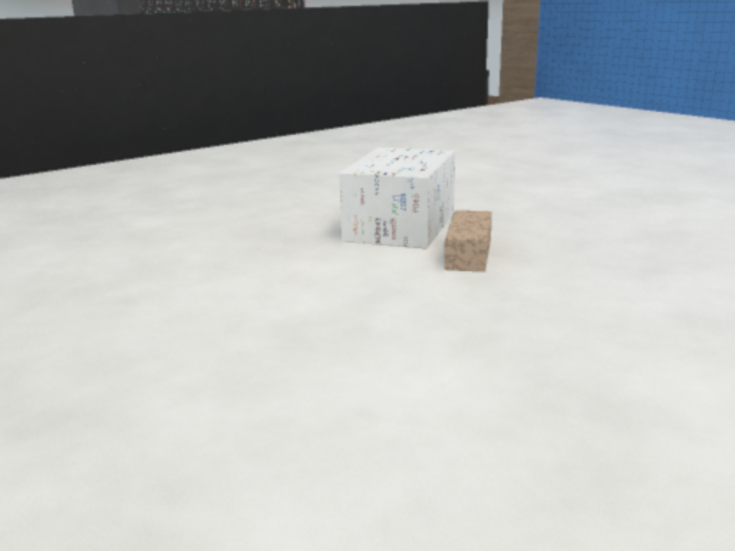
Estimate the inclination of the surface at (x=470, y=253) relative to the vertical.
0 deg
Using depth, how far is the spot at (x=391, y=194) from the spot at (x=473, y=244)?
7.1cm
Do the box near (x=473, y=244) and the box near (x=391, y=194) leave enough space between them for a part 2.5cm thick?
no
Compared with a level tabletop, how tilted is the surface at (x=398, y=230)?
90 deg
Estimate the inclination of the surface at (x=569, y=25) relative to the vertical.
0 deg
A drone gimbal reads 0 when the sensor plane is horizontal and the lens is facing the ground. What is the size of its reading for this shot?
68 deg
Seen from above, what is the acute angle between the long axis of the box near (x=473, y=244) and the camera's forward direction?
13 deg
